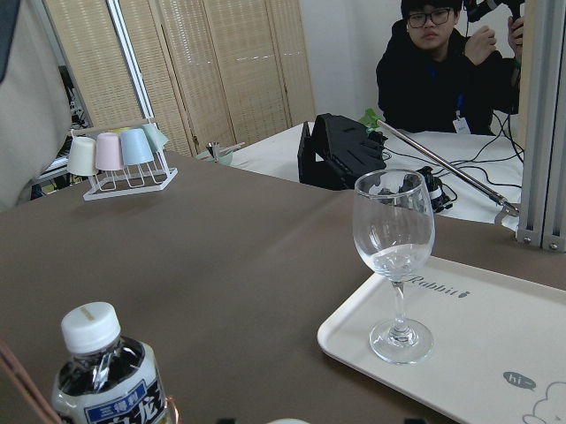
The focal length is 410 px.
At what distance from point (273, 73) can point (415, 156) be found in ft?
4.737

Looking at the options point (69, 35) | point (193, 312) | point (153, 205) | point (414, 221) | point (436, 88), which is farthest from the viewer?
point (69, 35)

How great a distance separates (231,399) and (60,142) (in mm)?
1720

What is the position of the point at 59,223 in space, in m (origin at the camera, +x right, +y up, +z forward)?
(-0.538, -0.032, 0.980)

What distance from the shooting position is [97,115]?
1767mm

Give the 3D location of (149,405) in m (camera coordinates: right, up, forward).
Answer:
(-0.083, -0.120, 0.252)

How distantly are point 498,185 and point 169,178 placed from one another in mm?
835

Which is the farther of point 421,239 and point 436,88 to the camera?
point 436,88

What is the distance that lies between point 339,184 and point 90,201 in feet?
2.166

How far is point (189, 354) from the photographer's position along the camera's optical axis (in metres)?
0.505

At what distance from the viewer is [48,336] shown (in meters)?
0.590

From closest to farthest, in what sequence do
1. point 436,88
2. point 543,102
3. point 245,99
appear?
point 543,102, point 436,88, point 245,99

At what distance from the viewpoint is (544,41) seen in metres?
0.461

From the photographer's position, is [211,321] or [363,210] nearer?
[363,210]

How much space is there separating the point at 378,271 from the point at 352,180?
54.5 cm

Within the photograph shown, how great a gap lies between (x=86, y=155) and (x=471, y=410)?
3.271ft

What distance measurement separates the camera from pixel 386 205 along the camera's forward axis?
14.19 inches

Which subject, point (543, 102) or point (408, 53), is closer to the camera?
point (543, 102)

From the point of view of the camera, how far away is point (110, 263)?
754mm

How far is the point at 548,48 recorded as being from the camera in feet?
1.511

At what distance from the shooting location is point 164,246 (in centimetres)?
77.6

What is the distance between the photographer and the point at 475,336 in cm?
44.8

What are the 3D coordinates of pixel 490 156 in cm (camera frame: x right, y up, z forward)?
(57.6, 15.1, 114.1)
